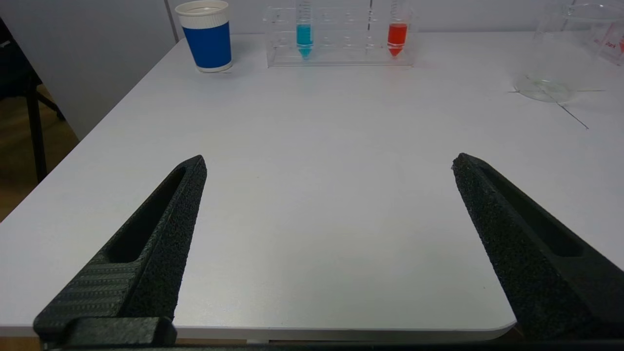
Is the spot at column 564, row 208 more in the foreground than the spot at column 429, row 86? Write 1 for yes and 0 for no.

1

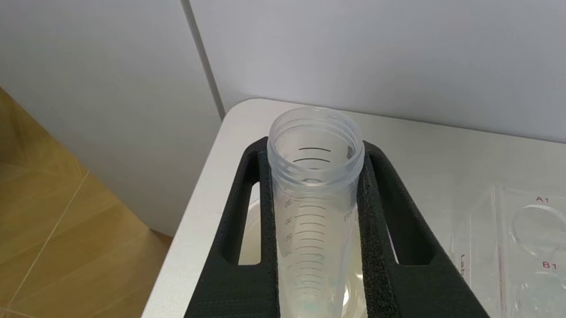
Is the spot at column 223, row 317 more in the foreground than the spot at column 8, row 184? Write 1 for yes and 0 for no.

1

